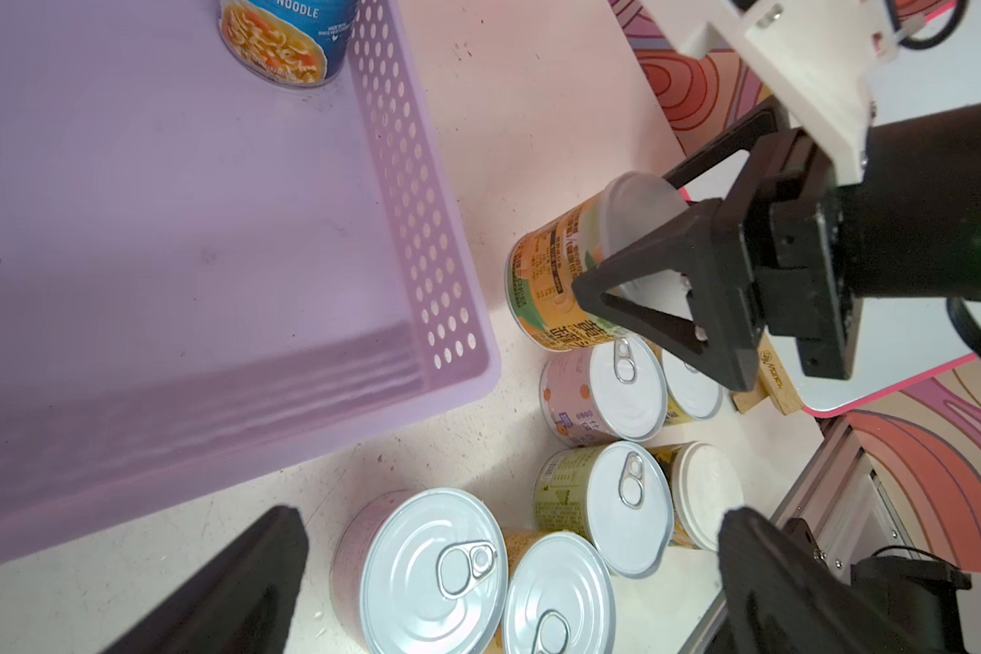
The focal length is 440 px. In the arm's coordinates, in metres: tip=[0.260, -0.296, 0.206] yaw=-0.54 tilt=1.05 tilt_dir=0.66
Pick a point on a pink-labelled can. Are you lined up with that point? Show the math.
Pink-labelled can: pixel (602, 387)
Spot straight below the gripper: (326, 527)
Gap right in the image: about 0.154 m
Gap up in the image: about 0.078 m
Image right, in the arm's axes = (cos(yaw), sin(yaw)) = (cos(-0.54), sin(-0.54)) = (0.858, -0.514)
Image up, in the arm's axes = (-sin(yaw), cos(yaw)) = (0.514, 0.858)
Move = gap right * image right + gap up * image up = 0.154 * (0.858, -0.514) + 0.078 * (0.514, 0.858) = (0.172, -0.012) m
Target = tip + move = (0.260, -0.296) + (0.172, -0.012) = (0.432, -0.308) m
Distance to move = sqrt(0.172^2 + (-0.012)^2) = 0.172 m
Lined up (within 0.02 m)? 0.172 >= 0.02, so no
